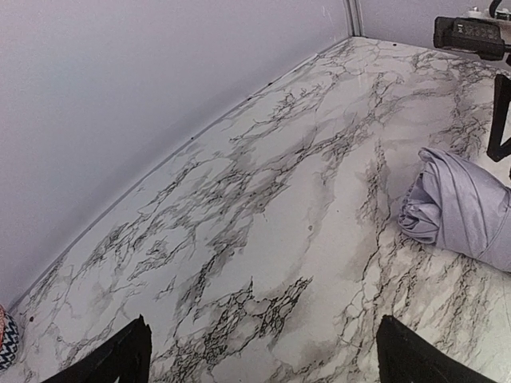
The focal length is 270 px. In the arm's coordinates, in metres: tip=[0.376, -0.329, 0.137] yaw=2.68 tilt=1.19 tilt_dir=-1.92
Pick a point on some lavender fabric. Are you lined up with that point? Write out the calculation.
Lavender fabric: pixel (455, 209)
Going straight down, the gripper lands at: (307, 367)
Error right in the picture ≈ 0.133 m
Error up in the picture ≈ 0.082 m
Picture right, in the arm's axes = (cos(yaw), sin(yaw)) = (cos(2.68), sin(2.68)) = (-0.895, 0.445)
Picture up, in the arm's axes = (-sin(yaw), cos(yaw)) = (-0.445, -0.895)
Move = error right × picture right + error up × picture up = 0.133 × (-0.895, 0.445) + 0.082 × (-0.445, -0.895) = (-0.156, -0.014) m
Goal = tip + move = (0.376, -0.329) + (-0.156, -0.014) = (0.220, -0.343) m
Length of the move = √((-0.156)² + (-0.014)²) = 0.157 m
Lined up (within 0.02 m)? 0.157 ≥ 0.02, so no
